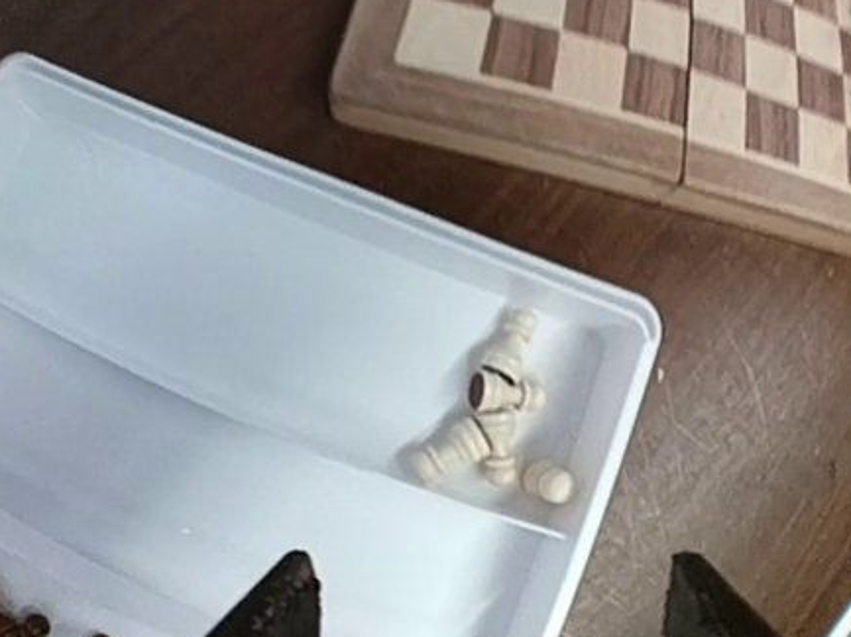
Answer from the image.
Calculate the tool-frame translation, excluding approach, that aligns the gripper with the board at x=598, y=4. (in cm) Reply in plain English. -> The alignment correction needed for the board at x=598, y=4 in the gripper frame is 4.4 centimeters right and 7.0 centimeters up.
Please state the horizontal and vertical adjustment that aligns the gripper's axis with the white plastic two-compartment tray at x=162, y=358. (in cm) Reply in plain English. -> Aligning the claw with the white plastic two-compartment tray at x=162, y=358 in the gripper's frame takes 12.4 centimeters left and 4.5 centimeters down.
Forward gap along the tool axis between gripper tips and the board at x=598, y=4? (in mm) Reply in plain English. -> Along the tool axis, the board at x=598, y=4 sits beyond the tool tip by 229 millimeters.
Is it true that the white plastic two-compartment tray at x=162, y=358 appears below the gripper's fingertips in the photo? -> No.
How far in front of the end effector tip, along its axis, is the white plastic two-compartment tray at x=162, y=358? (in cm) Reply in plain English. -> Ignoring sideways offset, the white plastic two-compartment tray at x=162, y=358 is ahead of the fingertips along the approach axis by 12.4 centimeters.
